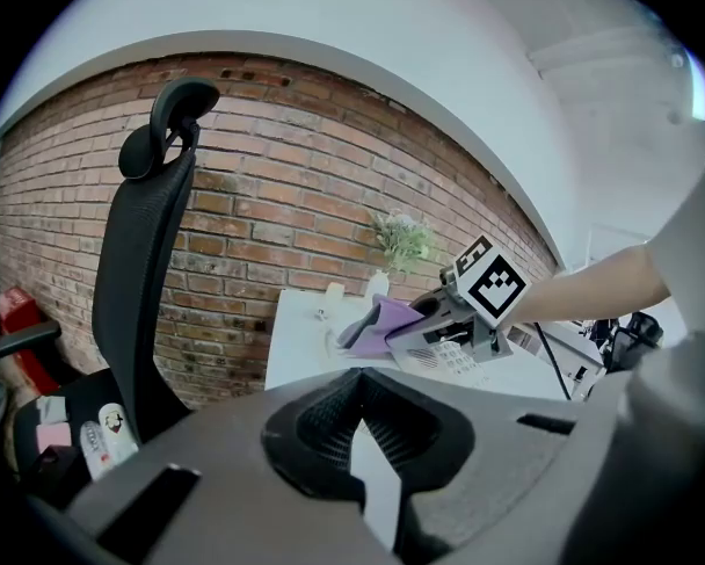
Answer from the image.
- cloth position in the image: (385, 325)
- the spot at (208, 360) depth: 504 mm
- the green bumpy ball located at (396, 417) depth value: not in view
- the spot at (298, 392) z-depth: 71 mm
